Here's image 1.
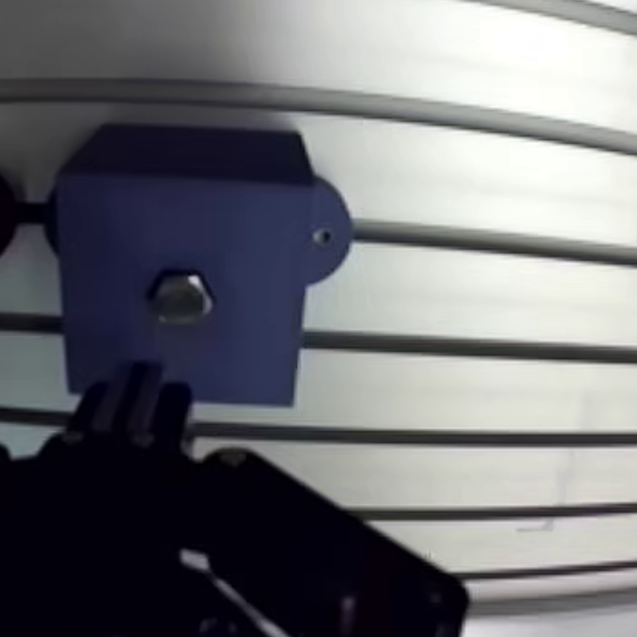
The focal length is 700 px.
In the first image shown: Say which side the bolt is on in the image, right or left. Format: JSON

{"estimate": "left"}

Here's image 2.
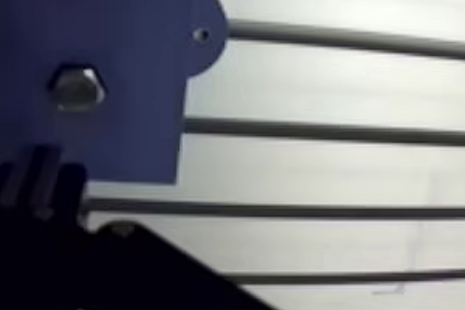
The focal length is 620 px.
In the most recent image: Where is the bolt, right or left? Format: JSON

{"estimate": "left"}

